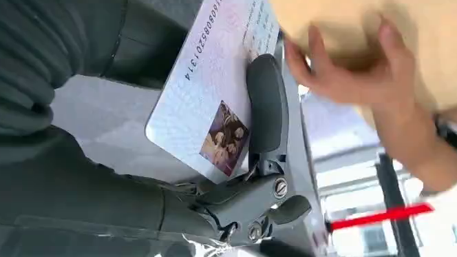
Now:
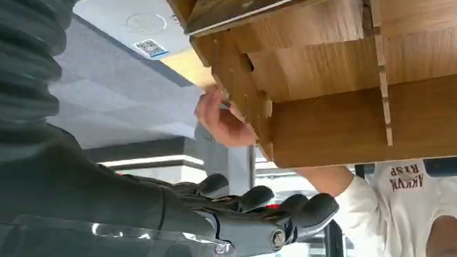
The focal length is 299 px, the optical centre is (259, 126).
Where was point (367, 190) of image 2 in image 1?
out of view
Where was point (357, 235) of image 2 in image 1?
out of view
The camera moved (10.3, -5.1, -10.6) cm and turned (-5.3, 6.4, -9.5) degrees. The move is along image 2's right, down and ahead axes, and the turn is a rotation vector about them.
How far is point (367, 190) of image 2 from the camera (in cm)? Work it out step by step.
Match in image 1: out of view, so can't triangulate
Depth by eye ≈ 77.2 cm
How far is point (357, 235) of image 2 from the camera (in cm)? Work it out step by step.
Match in image 1: out of view, so can't triangulate
Depth by eye ≈ 77.2 cm
